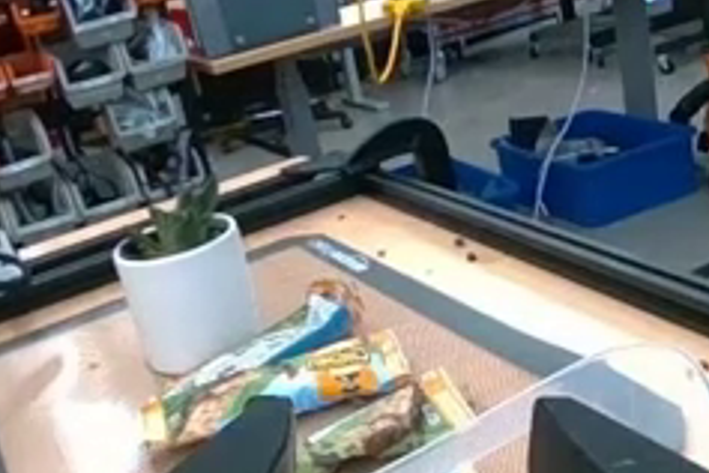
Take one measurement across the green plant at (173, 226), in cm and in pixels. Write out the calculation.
Physical span ≈ 5.2 cm
Edges: (136, 245), (214, 206)
Span in pixels = √((214 - 136)² + (245 - 206)²) = 87 px
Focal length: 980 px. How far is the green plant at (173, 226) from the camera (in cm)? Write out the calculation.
Depth = focal length · physical span / span in pixels = 980 · 5.2 / 87 = 58.6 cm
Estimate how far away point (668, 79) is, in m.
3.60
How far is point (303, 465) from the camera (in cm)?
41.9
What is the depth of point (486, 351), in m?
0.51
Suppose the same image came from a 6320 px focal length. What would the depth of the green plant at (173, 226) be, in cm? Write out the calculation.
Depth = focal length · physical span / span in pixels = 6320 · 5.2 / 87 = 377.7 cm
